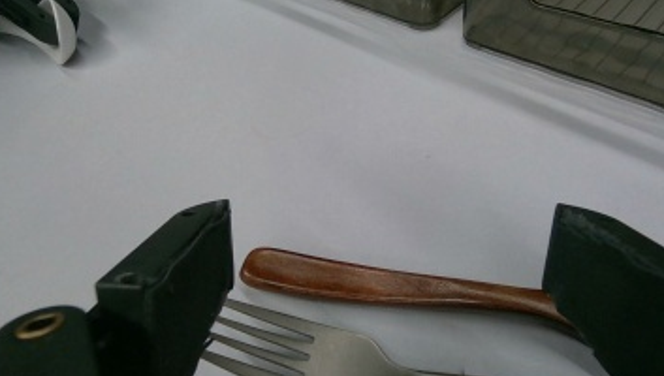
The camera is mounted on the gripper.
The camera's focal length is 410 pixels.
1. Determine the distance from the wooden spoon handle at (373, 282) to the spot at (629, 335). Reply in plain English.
Approximately 0.081 metres.
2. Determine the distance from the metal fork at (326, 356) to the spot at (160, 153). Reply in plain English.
Approximately 0.141 metres.
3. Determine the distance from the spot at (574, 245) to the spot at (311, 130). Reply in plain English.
Approximately 0.140 metres.
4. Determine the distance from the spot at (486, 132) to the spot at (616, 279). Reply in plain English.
Approximately 0.116 metres.
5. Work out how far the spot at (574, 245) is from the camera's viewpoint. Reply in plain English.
Estimated at 0.082 metres.
